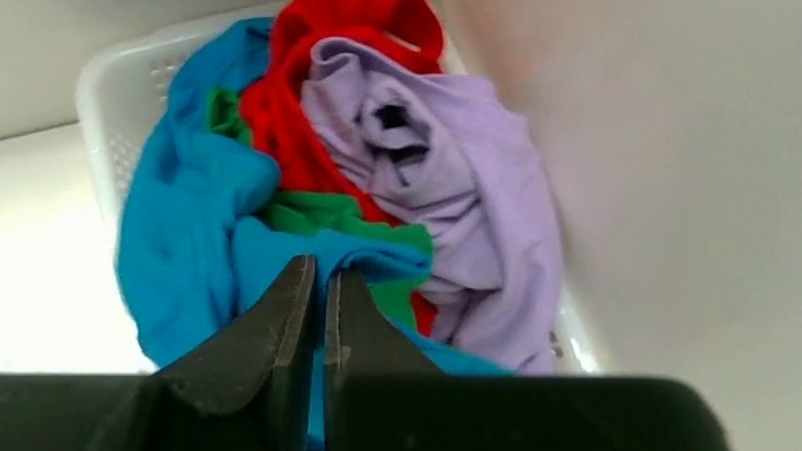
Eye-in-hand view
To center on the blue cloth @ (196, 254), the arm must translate left.
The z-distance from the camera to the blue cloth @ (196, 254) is 0.350 m.
